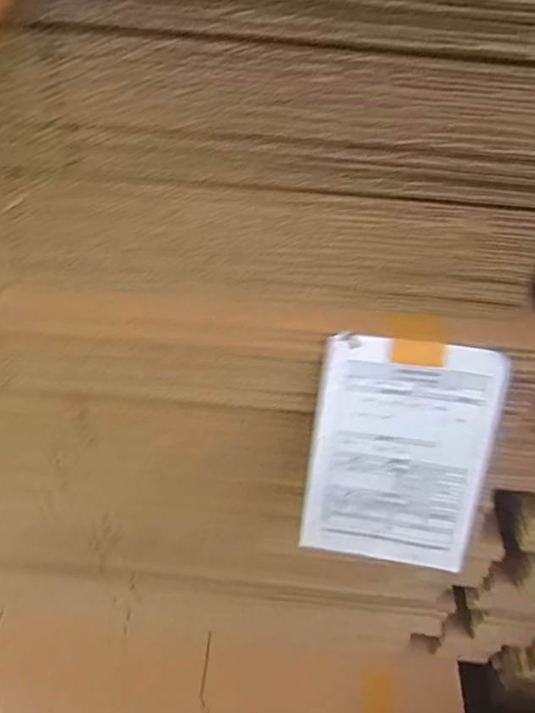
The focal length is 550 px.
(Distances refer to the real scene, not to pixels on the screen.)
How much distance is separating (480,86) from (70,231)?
1.030 ft

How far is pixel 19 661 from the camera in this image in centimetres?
110.7

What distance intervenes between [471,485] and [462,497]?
0.01 m

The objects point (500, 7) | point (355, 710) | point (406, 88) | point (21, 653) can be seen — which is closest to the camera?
point (500, 7)

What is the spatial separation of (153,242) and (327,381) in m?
0.18

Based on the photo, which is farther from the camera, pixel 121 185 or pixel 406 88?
pixel 121 185

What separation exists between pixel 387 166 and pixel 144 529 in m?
0.51

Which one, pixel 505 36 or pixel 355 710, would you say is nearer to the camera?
pixel 505 36

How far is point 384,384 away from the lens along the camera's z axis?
464 millimetres

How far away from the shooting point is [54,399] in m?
0.52

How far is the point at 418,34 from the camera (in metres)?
0.34

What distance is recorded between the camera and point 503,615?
819mm

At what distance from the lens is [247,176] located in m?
0.41

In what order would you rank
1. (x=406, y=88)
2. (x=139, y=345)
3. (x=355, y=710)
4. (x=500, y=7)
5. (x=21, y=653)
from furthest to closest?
(x=21, y=653)
(x=355, y=710)
(x=139, y=345)
(x=406, y=88)
(x=500, y=7)

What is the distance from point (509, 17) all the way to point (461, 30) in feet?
0.09

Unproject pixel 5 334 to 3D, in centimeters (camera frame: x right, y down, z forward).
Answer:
(-22.5, -1.9, 47.4)

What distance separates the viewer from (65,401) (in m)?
0.52

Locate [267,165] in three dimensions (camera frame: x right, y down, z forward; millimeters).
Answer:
(0, -139, 400)

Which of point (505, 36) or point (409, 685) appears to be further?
point (409, 685)

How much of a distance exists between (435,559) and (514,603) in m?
0.35

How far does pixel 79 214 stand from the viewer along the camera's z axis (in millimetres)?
429

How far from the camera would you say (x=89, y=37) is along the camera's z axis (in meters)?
0.34

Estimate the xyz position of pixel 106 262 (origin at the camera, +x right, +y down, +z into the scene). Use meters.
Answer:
(-0.130, -0.076, 0.445)
